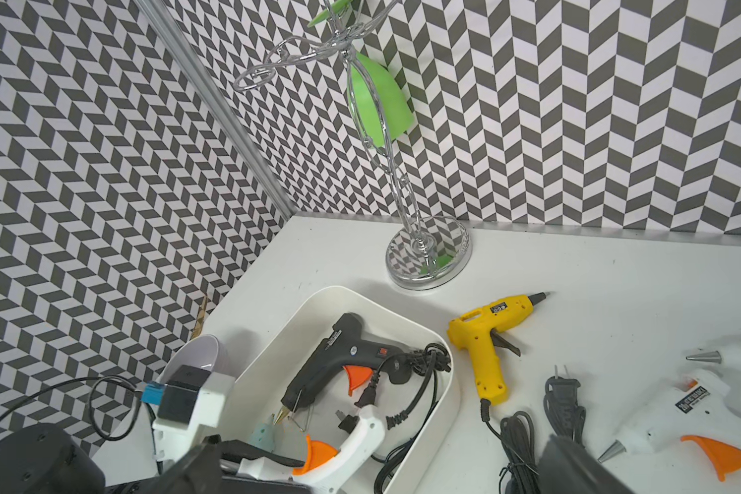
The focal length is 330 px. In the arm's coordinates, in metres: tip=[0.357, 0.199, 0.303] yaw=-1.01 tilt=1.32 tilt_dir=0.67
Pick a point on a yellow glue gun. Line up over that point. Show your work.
Yellow glue gun: at (483, 348)
Where the gripper would land: below the image
Error right in the image ≈ 0.052 m
Error up in the image ≈ 0.190 m
Image right, in the arm's axes = (cos(yaw), sin(yaw)) = (cos(-1.01), sin(-1.01)) = (0.532, -0.847)
Image up, in the arm's axes = (-sin(yaw), cos(yaw)) = (0.847, 0.532)
Move = error right · image right + error up · image up = 0.052 · (0.532, -0.847) + 0.190 · (0.847, 0.532) = (0.189, 0.057) m
New position = tip + move = (0.357, 0.199) + (0.189, 0.057) = (0.546, 0.256) m
Length of the move = √(0.189² + 0.057²) = 0.197 m
Lined up to begin with (within 0.02 m)? 0.197 ≥ 0.02, so no
